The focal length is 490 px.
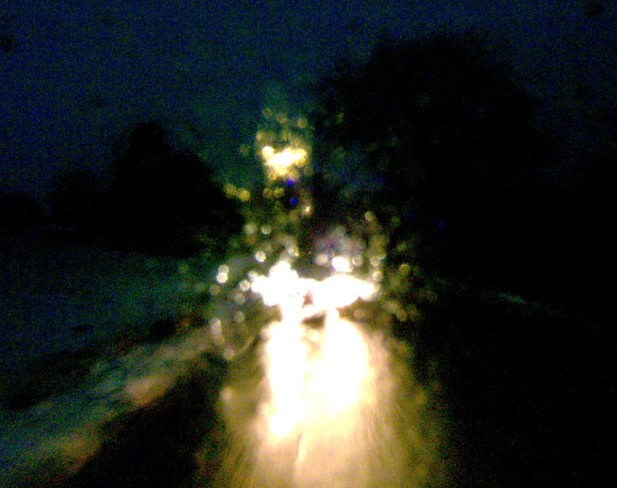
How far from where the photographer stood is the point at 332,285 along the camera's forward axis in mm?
11071

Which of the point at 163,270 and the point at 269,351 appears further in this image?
the point at 163,270

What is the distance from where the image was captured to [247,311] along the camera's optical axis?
41.6 feet

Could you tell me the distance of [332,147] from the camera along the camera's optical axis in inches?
1414

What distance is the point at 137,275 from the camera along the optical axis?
90.8ft

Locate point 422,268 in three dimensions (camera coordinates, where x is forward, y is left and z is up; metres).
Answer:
(35.13, -8.26, -1.76)

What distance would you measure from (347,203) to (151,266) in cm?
4176

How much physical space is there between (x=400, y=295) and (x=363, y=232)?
57039mm

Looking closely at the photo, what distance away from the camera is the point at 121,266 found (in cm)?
3376

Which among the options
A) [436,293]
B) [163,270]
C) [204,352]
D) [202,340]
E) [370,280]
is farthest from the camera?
[163,270]

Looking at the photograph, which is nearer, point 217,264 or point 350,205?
point 217,264

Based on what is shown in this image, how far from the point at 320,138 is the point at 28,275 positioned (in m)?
17.1

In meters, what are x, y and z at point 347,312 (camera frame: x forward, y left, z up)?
(11.98, -0.98, -1.66)

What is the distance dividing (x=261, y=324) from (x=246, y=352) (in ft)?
9.35

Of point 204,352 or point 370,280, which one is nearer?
point 204,352

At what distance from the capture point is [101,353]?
27.8 ft

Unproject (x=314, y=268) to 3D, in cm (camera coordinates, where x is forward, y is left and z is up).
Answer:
(1232, -16, -59)

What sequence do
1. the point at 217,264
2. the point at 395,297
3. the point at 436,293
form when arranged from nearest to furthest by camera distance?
1. the point at 395,297
2. the point at 436,293
3. the point at 217,264

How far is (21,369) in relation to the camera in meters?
7.70

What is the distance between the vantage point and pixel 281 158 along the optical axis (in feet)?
85.1

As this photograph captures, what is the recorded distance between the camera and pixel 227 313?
1277 centimetres

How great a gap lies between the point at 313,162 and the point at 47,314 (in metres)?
25.1

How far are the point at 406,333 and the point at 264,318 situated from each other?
146 inches
